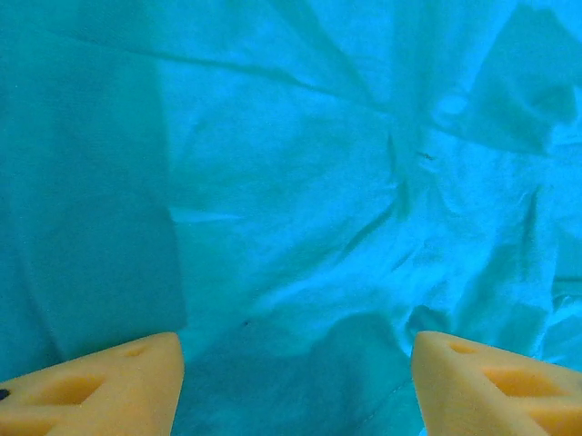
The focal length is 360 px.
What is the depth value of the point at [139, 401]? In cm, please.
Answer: Approximately 7.1 centimetres
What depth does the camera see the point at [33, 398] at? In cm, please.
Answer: Approximately 6.3 centimetres
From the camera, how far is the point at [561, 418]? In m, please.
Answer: Approximately 0.059 metres
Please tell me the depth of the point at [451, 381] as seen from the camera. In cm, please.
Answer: Approximately 7.3 centimetres
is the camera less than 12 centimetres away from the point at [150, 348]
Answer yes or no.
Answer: Yes
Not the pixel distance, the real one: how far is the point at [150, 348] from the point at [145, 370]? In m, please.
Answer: Approximately 0.008 metres
